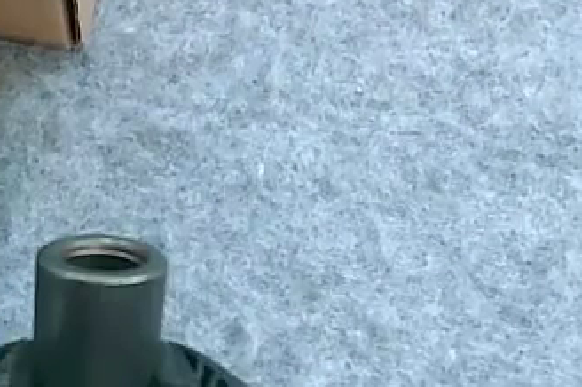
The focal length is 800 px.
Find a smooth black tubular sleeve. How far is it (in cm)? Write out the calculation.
Pixel: (94, 348)
Opposite edges: (32, 363), (153, 376)
Apparent size = √((153 − 32)² + (376 − 363)²) = 122 px
Physical size ≈ 1.8 cm
Depth = focal length × physical size / apparent size = 800 × 1.8 / 122 = 11.8 cm
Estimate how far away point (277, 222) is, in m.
0.195
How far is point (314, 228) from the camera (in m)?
0.195
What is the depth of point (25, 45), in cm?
20.6
